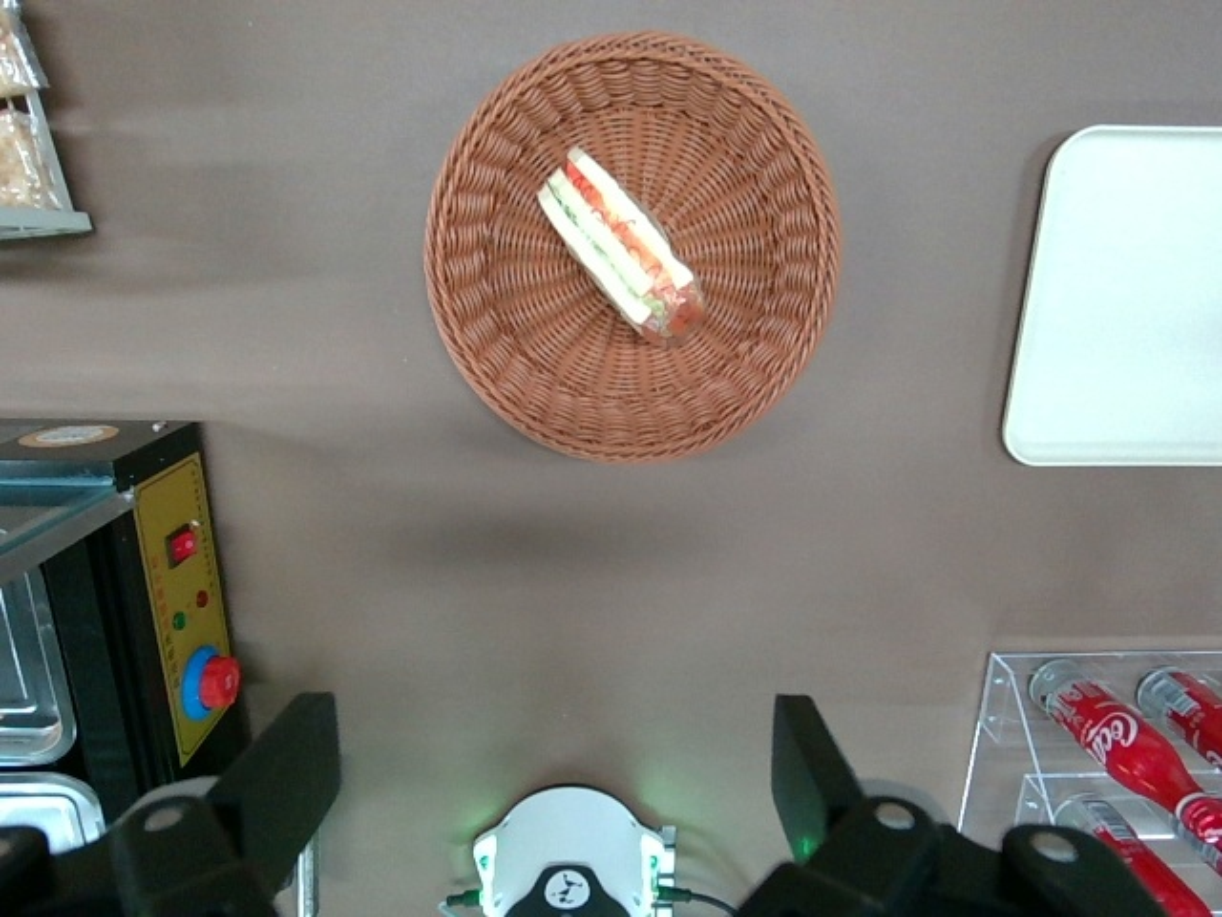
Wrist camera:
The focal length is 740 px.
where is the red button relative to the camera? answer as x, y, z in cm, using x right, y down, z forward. (-33.5, 6.0, 57.1)
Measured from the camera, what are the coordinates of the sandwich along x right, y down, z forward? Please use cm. (0.0, -14.2, 47.5)
